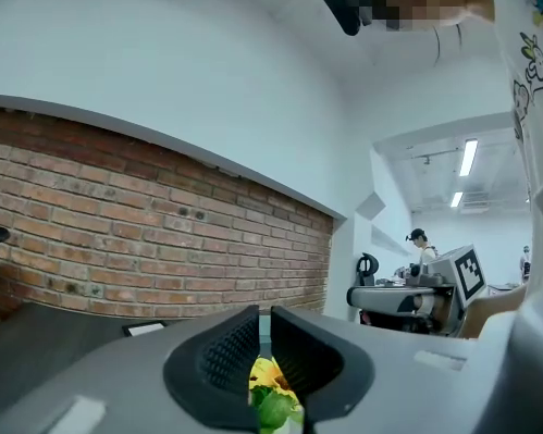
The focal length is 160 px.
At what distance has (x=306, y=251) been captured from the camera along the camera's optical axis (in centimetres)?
106.9

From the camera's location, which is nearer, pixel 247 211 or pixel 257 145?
pixel 257 145

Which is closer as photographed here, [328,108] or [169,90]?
[169,90]

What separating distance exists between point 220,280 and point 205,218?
0.929 ft

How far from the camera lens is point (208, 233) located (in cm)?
66.0

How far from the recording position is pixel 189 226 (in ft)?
2.006

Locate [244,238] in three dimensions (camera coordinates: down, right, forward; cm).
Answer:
(10.4, -13.1, 77.2)

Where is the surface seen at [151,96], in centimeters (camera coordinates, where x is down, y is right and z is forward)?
(-42.3, -39.9, 41.2)

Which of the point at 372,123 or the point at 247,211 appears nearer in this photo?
the point at 247,211

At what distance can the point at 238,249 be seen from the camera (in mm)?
748

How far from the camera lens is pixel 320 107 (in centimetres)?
111.8

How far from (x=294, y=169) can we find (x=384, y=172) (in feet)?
7.114

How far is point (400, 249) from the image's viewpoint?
291.2 centimetres

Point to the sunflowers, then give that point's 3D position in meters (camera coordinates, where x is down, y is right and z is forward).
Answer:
(264, 377), at (0.210, -0.006, 0.157)

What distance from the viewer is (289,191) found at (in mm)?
862

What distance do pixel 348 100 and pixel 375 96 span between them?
0.294 meters

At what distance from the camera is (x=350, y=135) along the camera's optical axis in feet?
4.335

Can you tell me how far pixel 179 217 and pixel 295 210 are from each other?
2.204 ft
